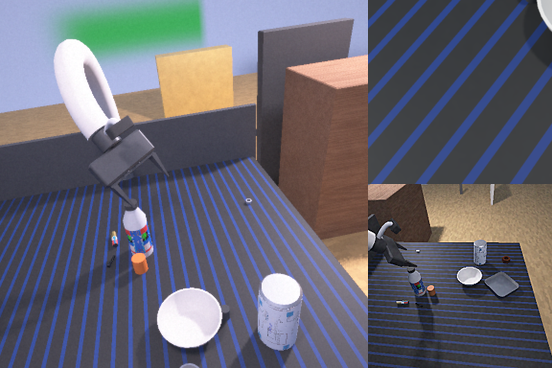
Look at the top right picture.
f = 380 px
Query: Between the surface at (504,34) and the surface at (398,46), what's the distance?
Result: About 107 millimetres, straight-line.
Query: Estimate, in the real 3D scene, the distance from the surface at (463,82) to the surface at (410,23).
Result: roughly 92 millimetres
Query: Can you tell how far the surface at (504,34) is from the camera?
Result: It's roughly 371 millimetres from the lens.
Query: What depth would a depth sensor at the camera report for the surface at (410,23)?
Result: I'd estimate 392 millimetres.
